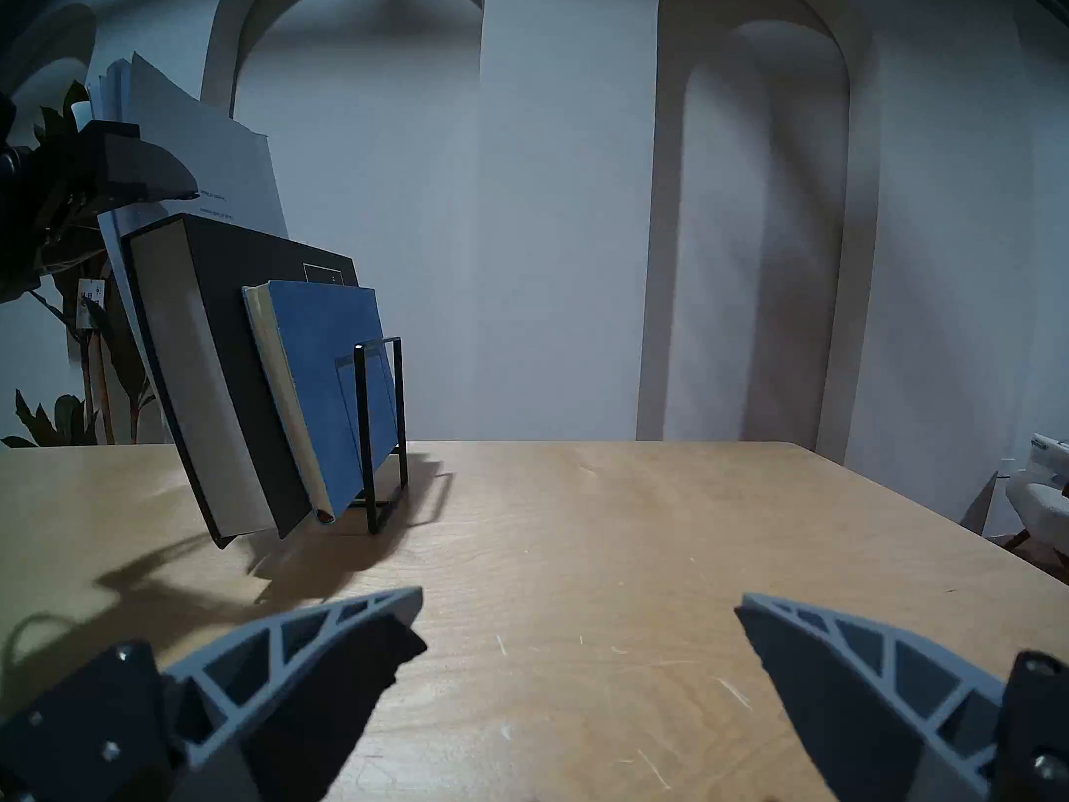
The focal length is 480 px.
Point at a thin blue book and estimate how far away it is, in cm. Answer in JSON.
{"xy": [309, 327], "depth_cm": 27.4}
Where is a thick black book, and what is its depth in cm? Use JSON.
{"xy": [191, 263], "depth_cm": 19.6}
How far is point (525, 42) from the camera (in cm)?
115.2
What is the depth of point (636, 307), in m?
1.403
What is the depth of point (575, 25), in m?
1.156
